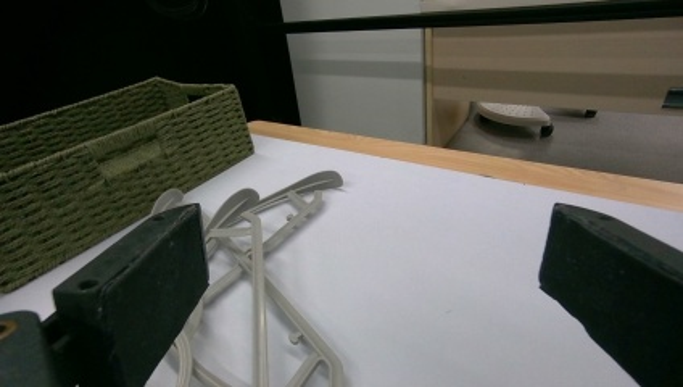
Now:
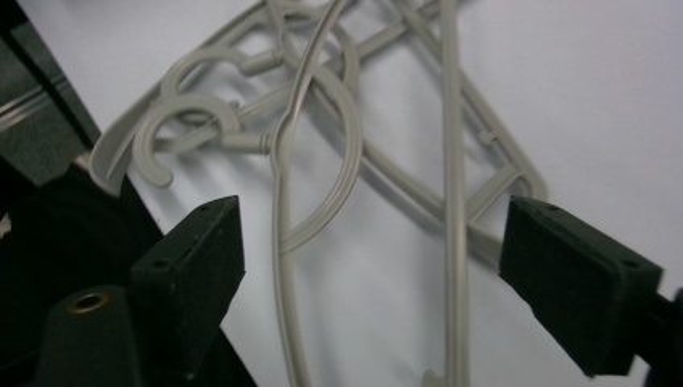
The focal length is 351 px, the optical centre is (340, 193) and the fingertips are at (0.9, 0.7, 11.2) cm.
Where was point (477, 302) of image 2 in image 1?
out of view
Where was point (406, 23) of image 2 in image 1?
[244, 264]
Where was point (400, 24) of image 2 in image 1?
[238, 267]
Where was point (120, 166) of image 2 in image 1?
out of view
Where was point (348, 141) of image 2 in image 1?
[181, 364]
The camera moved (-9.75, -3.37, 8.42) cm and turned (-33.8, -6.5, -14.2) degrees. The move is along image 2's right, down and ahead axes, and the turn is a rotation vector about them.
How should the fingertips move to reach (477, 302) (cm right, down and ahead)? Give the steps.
Same point in image 1: out of view, so can't triangulate
Estimated depth ≈ 18.5 cm
Right of the camera = (x - centre x) * depth / focal length = (477 - 340) * 18.5 / 351 = 7.2 cm
Down from the camera = (y - centre y) * depth / focal length = (302 - 193) * 18.5 / 351 = 5.7 cm
From the fingertips = (right, down, depth) - fingertips = (7.2, 5.7, 18.5) - (0.9, 0.7, 11.2) = (6.3, 5.0, 7.3) cm
Between the fingers? no
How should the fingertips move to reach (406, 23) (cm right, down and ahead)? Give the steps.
Same point in image 1: (244, 264)
Lens distortion: small
With the camera's turn undone = (244, 264) rotated by (33.8, 6.5, 14.2) degrees = (293, 28)
Disparity in x = 293 - 406 = -113 px
Pixels from centre = 293 - 340 = -47 px
Depth = (focal length * move right - pixels from centre * move ahead) / disparity = (351 * (-9.75) - (-47) * 8.42) / (-113) = (-3422.25 - (-395.74)) / (-113) = -3026.51 / (-113) = 26.8 cm
Right of the camera = (x - centre x) * depth / focal length = (406 - 340) * 26.8 / 351 = 5.0 cm
Down from the camera = (y - centre y) * depth / focal length = (23 - 193) * 26.8 / 351 = -13.0 cm
From the fingertips = (right, down, depth) - fingertips = (5.0, -13.0, 26.8) - (0.9, 0.7, 11.2) = (4.1, -13.7, 15.6) cm
Between the fingers? no
